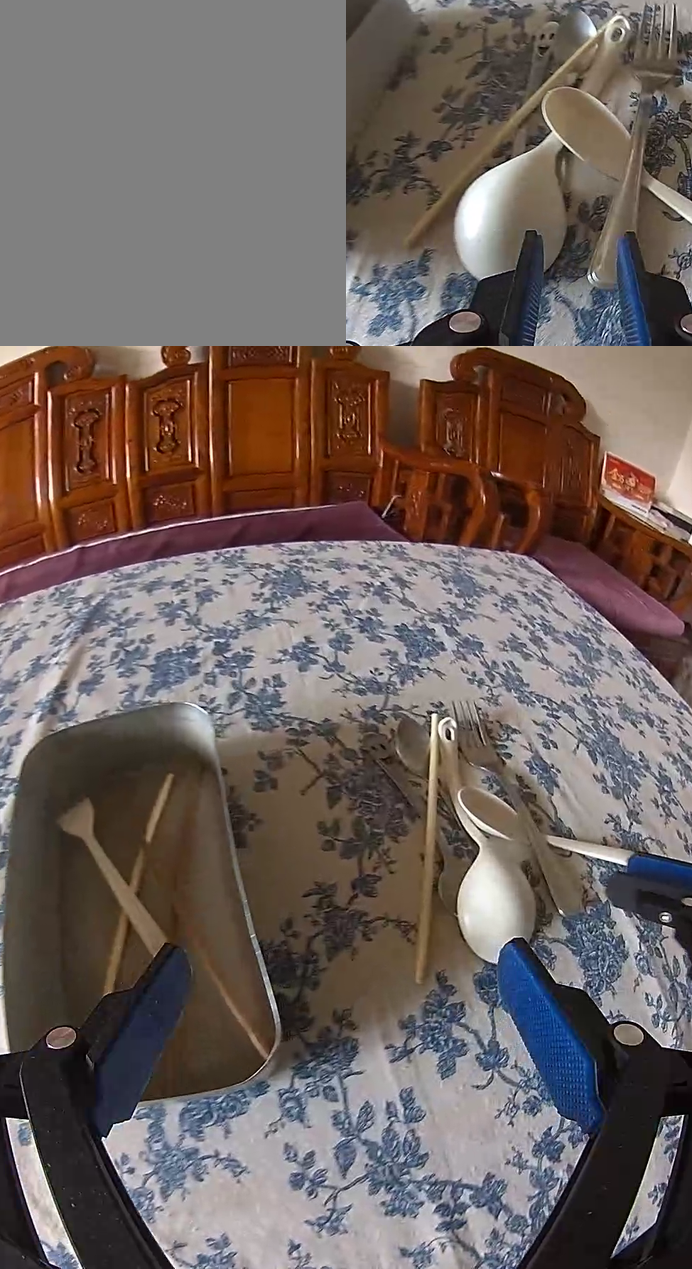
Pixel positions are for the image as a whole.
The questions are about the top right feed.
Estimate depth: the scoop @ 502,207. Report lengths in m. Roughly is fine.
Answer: The depth is 0.18 meters.
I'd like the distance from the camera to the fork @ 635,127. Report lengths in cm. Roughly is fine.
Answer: It's 20 centimeters away.
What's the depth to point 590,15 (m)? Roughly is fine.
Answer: About 0.27 meters.
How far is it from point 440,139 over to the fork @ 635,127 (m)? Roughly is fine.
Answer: They're about 0.12 meters apart.
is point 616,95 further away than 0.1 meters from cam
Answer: Yep.
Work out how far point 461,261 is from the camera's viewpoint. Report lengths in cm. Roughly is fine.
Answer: Looks like 20 centimeters.
